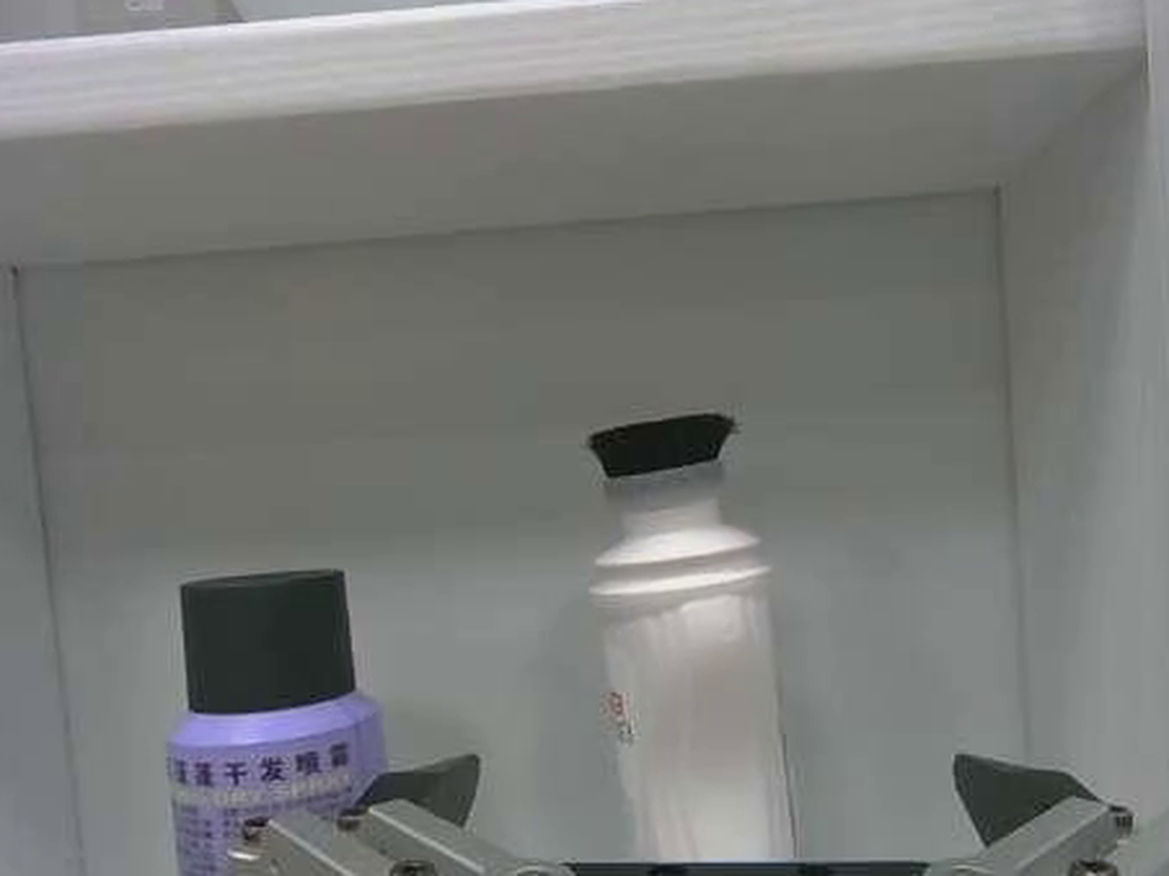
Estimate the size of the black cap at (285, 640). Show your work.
Actual size ≈ 3.2 cm
Opposite edges: (184, 649), (346, 636)
Size in the image = √((346 − 184)² + (649 − 636)²) = 163 px
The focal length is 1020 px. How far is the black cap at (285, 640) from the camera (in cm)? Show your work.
Depth = focal length × actual size / size in the image = 1020 × 3.2 / 163 = 20.0 cm
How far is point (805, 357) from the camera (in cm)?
27.5
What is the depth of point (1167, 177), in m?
0.17
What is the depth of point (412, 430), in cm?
27.8
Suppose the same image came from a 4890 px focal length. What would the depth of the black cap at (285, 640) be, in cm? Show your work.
Depth = focal length × actual size / size in the image = 4890 × 3.2 / 163 = 96.0 cm
